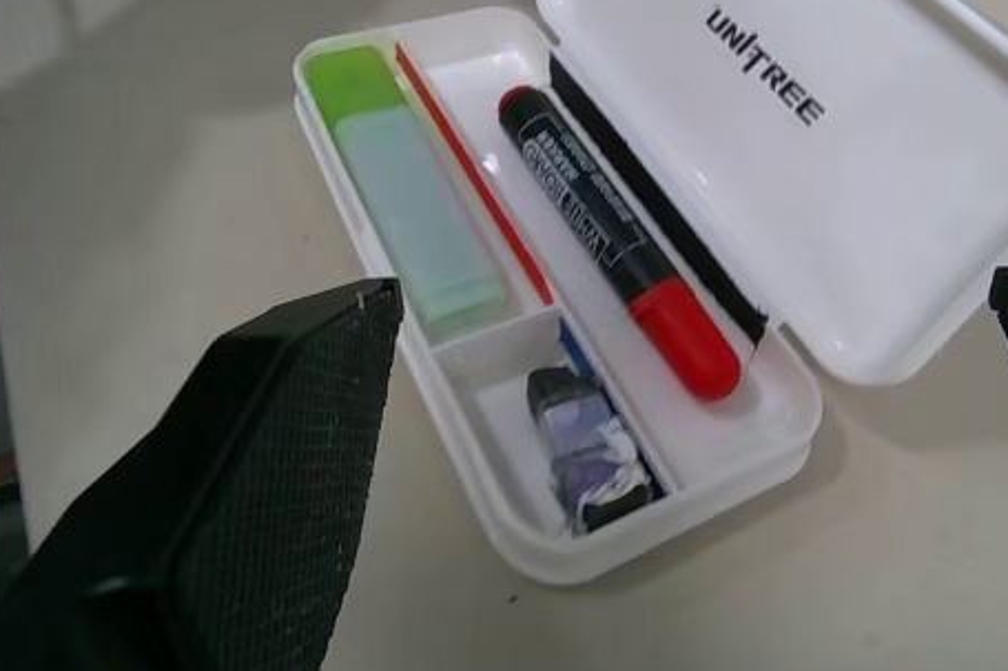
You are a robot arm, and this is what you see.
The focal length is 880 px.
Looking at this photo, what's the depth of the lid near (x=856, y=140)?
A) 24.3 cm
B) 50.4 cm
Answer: A
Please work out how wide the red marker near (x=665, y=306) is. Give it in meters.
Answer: 0.017 m.
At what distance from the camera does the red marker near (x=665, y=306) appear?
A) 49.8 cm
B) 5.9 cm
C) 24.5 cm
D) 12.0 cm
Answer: C
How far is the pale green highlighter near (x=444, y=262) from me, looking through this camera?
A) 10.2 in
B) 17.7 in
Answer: A
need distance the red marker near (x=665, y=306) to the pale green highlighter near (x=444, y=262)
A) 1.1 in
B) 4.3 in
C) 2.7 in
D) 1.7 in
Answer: C
